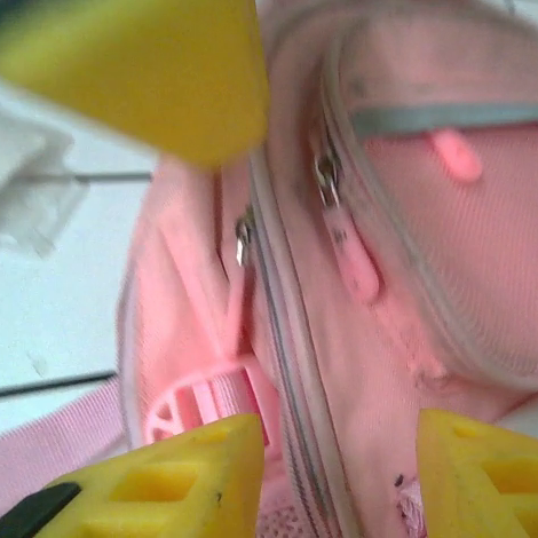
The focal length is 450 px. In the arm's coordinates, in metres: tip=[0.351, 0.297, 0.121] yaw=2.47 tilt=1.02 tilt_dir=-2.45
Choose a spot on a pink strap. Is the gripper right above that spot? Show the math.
Pink strap: at (9, 466)
Where the gripper would land: (298, 456)
Gap right in the picture ≈ -0.089 m
Gap up in the picture ≈ 0.002 m
Picture right, in the arm's axes = (cos(yaw), sin(yaw)) = (cos(2.47), sin(2.47)) = (-0.783, 0.622)
Picture up, in the arm's axes = (-sin(yaw), cos(yaw)) = (-0.622, -0.783)
Move = gap right · picture right + gap up · picture up = -0.089 · (-0.783, 0.622) + 0.002 · (-0.622, -0.783) = (0.068, -0.057) m
Target = tip + move = (0.351, 0.297) + (0.068, -0.057) = (0.419, 0.240) m
Length of the move = √(0.068² + (-0.057)²) = 0.089 m
Lined up (within 0.02 m)? 0.089 ≥ 0.02, so no
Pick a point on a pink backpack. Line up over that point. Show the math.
Pink backpack: at (451, 234)
Where the gripper would land: (298, 456)
Gap right in the picture ≈ 0.046 m
Gap up in the picture ≈ 0.069 m
Picture right, in the arm's axes = (cos(yaw), sin(yaw)) = (cos(2.47), sin(2.47)) = (-0.783, 0.622)
Picture up, in the arm's axes = (-sin(yaw), cos(yaw)) = (-0.622, -0.783)
Move = gap right · picture right + gap up · picture up = 0.046 · (-0.783, 0.622) + 0.069 · (-0.622, -0.783) = (-0.079, -0.025) m
Target = tip + move = (0.351, 0.297) + (-0.079, -0.025) = (0.272, 0.272) m
Length of the move = √((-0.079)² + (-0.025)²) = 0.083 m
Lined up before the move (within 0.02 m)? 0.083 ≥ 0.02, so no
